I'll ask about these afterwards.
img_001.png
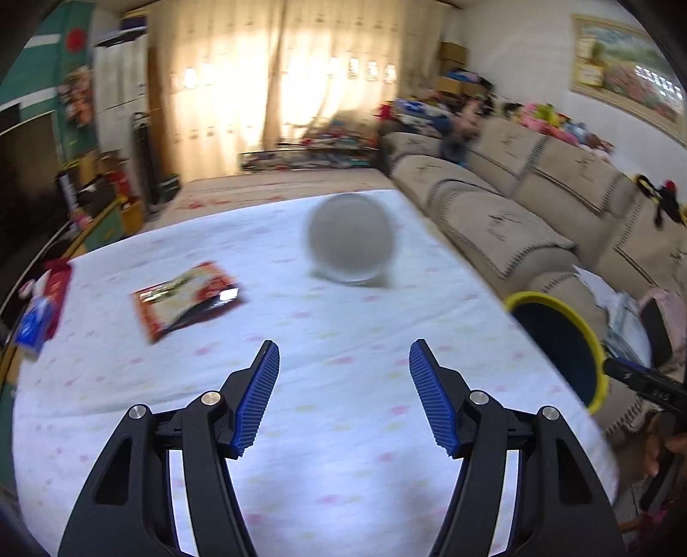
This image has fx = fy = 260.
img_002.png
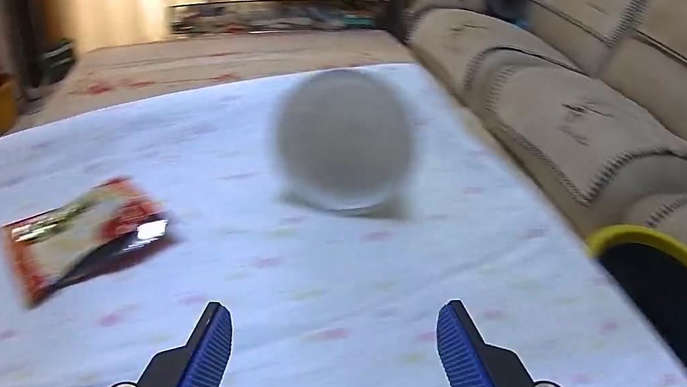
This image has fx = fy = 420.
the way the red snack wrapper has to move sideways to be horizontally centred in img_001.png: right.
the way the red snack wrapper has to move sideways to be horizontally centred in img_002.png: right.
